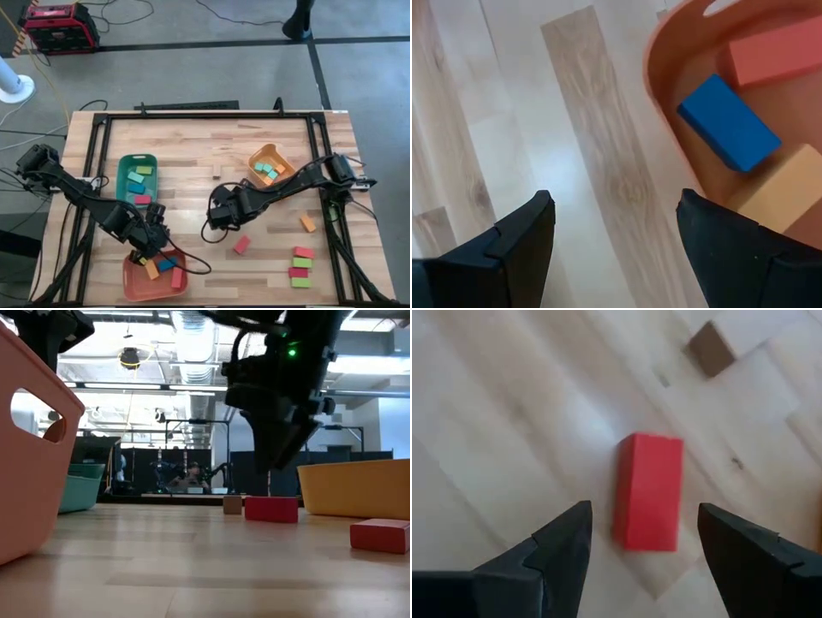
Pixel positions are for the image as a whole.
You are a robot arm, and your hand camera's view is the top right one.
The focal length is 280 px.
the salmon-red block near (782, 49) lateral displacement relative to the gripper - 11.0 cm to the right.
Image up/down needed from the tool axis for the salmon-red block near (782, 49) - Up.
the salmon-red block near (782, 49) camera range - 17.0 cm.
